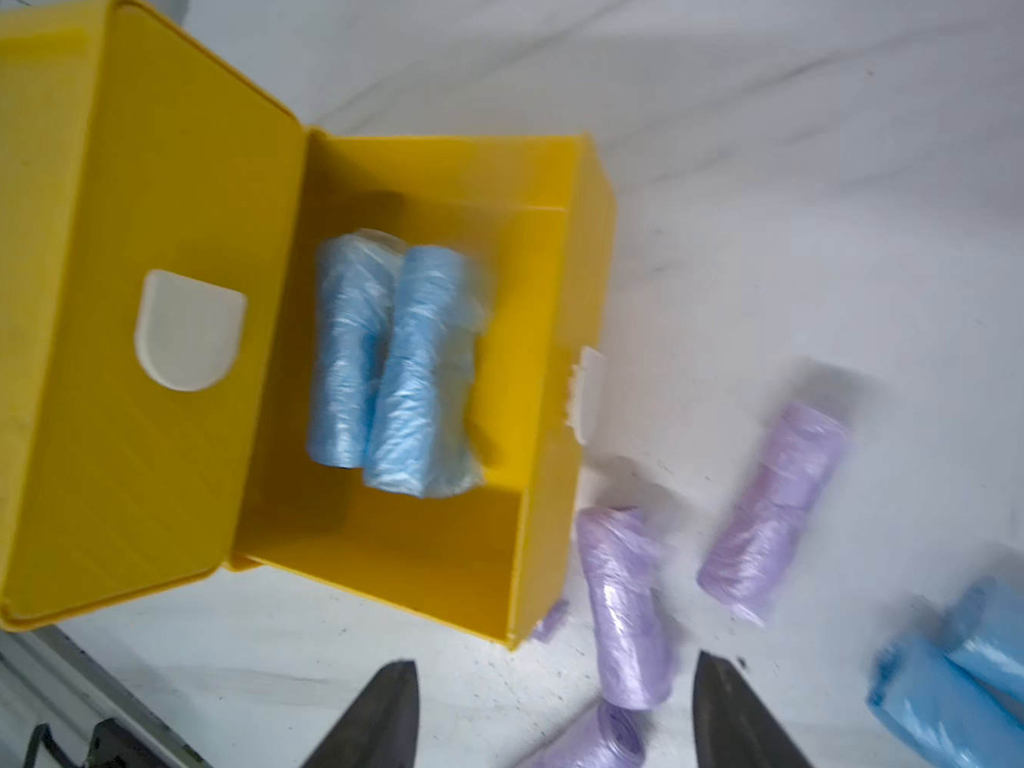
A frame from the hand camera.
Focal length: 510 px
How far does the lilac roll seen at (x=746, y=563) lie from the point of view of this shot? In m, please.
0.257 meters or so.
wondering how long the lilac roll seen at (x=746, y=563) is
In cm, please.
Approximately 10.1 centimeters.
